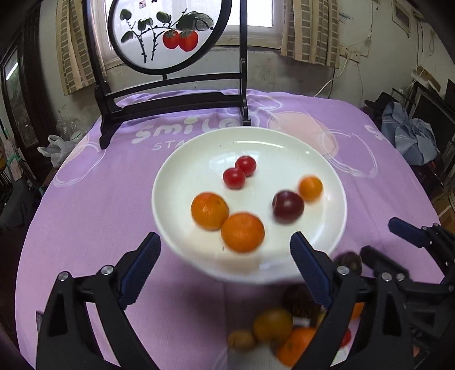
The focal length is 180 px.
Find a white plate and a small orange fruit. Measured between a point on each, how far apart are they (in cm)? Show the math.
White plate: pixel (193, 170), depth ≈ 26.4 cm
Small orange fruit: pixel (209, 208), depth ≈ 18.2 cm
Offset across the image ≈ 5.8 cm
Depth offset = 26.4 − 18.2 = 8.2 cm
Distance = √(offset across the image² + depth offset²) = √(5.8² + 8.2²) = 10.0 cm
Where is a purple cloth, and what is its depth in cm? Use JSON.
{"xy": [93, 215], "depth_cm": 21.7}
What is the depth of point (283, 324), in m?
0.108
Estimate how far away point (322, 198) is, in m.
0.222
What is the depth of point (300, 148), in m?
0.271
